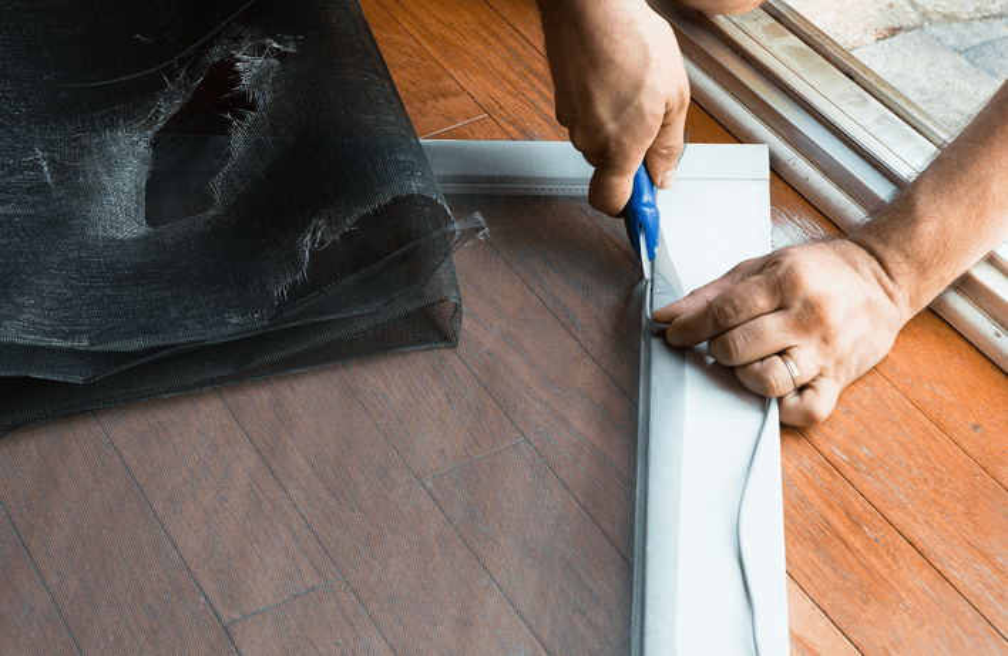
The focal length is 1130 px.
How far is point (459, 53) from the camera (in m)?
1.090
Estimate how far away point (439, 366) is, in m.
0.798
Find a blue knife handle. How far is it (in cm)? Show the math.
Pixel: (642, 214)
Edge pixels: (641, 162), (642, 258)
Span in the image = √((642 - 641)² + (258 - 162)²) = 96 px
Real span ≈ 7.0 cm
Depth = focal length · real span / span in the image = 1130 · 7.0 / 96 = 82.4 cm
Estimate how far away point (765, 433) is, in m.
0.756
